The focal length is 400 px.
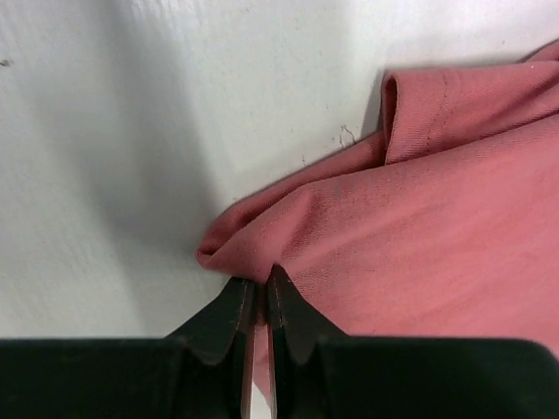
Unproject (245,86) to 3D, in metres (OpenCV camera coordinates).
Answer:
(-0.010, -0.034, 0.111)

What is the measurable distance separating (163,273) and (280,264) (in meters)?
0.040

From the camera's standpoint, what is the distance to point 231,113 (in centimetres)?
11.3

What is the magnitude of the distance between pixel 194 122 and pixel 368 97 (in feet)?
0.190

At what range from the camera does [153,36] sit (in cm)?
9.4

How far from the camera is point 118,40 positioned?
91mm

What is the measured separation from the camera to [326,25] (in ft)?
0.366

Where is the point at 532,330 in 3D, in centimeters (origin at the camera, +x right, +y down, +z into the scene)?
(15.2, 7.3, 24.3)

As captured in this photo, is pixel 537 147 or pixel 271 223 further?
pixel 537 147

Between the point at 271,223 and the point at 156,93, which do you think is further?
the point at 271,223

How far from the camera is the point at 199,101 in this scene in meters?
0.107

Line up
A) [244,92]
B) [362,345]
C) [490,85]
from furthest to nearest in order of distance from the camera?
[490,85]
[244,92]
[362,345]

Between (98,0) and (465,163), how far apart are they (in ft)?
0.407

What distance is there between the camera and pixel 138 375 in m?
0.035

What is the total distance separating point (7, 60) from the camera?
0.273 ft

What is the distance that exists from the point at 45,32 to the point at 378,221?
0.113 m

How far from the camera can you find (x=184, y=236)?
0.129 metres

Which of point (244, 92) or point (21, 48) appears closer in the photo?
point (21, 48)

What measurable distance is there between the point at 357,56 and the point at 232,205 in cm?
6.0

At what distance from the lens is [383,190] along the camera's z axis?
5.32 inches

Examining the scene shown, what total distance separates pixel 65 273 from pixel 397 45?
12.4 cm

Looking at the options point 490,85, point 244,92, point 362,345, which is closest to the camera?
point 362,345

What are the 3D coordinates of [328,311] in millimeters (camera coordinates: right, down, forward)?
(20, 42, 164)
